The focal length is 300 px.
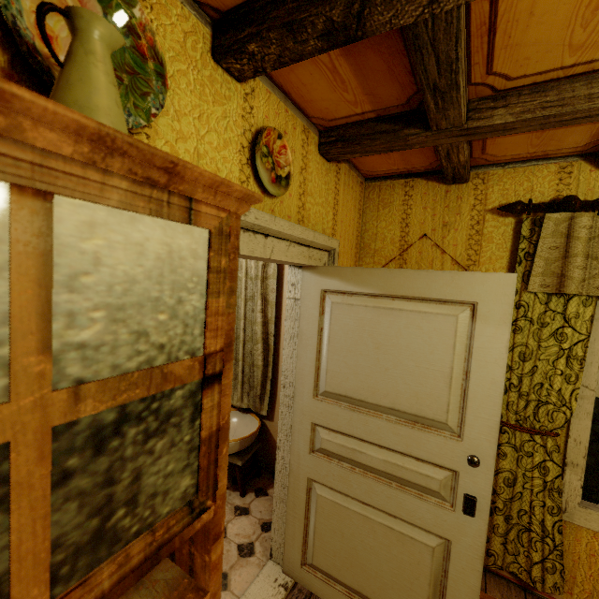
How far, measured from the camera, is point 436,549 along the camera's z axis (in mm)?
1553

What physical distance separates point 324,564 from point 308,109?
2.69 m

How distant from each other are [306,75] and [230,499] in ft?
10.5

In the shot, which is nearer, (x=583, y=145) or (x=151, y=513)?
(x=151, y=513)

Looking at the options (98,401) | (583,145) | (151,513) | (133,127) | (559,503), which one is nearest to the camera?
(98,401)

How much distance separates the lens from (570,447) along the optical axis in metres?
1.91

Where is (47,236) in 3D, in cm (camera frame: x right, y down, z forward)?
(-29, -7, 34)

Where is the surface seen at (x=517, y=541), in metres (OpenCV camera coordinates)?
(1.46, 1.63, 2.01)

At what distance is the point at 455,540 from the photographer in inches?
59.1

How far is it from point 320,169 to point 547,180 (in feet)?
4.90

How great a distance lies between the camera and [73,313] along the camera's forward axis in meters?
0.38

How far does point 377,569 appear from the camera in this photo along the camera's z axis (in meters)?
1.71

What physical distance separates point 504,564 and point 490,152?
2764mm

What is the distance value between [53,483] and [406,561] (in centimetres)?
194

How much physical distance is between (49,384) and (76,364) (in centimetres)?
3

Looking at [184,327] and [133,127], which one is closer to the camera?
[184,327]

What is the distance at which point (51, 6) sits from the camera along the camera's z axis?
49cm

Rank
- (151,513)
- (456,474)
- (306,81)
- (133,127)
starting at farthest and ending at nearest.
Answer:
(456,474) → (306,81) → (133,127) → (151,513)

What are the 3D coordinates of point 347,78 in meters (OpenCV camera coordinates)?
(0.21, -0.97, 1.32)

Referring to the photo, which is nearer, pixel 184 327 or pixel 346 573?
pixel 184 327

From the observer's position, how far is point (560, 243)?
5.89ft

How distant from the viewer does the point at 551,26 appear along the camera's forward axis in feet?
3.27

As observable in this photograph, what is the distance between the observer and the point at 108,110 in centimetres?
53
